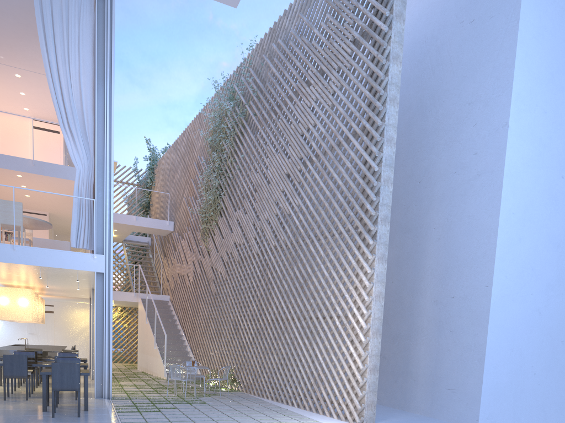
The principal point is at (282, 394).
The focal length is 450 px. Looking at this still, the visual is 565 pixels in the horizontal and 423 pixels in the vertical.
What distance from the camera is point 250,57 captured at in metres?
5.40

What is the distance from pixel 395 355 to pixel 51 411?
11.1 ft

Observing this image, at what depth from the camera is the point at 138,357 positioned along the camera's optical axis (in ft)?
27.0

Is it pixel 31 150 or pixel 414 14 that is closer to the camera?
pixel 414 14

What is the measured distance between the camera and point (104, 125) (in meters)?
4.26

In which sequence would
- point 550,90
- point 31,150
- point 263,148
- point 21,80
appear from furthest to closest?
1. point 31,150
2. point 21,80
3. point 263,148
4. point 550,90

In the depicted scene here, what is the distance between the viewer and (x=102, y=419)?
11.2 feet

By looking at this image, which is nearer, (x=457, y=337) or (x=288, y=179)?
(x=457, y=337)

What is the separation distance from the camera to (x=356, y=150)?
3.84m

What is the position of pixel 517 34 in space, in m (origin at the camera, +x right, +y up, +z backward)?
(1.84, 2.81, -3.54)

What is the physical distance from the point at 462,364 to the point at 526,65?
7.92 ft

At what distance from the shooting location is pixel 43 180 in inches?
229

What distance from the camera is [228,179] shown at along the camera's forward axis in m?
6.02

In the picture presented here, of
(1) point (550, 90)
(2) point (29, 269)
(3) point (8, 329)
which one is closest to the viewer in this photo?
(1) point (550, 90)

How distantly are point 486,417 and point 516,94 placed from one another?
261 cm

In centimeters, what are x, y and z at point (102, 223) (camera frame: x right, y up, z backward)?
(-173, 164, -437)

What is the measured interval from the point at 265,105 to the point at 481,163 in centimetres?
270

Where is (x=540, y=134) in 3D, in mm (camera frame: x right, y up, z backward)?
(2145, 2153, -3767)

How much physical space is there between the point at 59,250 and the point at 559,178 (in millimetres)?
4490

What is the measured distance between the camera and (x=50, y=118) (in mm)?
6659

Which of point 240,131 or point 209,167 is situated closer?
point 240,131

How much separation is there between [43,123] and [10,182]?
1.42m

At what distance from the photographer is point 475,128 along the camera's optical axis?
3926 mm
